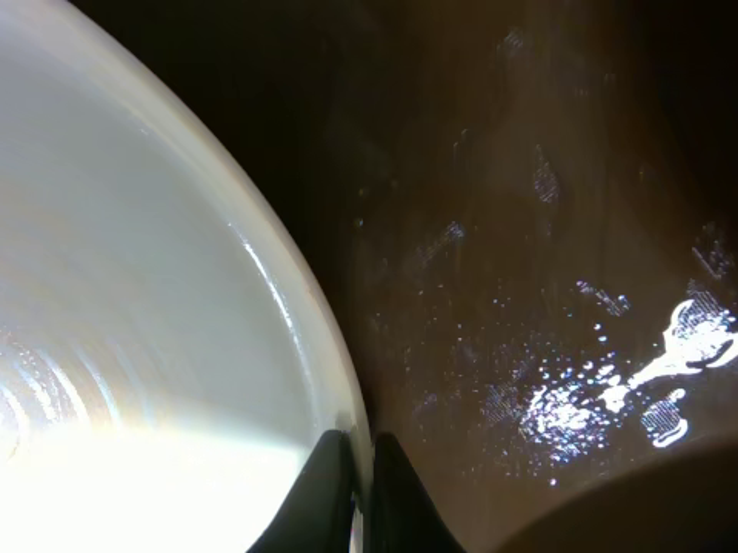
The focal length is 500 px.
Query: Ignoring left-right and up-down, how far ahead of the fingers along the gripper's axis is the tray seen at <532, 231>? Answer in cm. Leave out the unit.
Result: 0.7
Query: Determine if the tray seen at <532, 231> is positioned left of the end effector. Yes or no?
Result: no
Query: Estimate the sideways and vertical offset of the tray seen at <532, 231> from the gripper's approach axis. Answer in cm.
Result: right 2.9, up 4.3
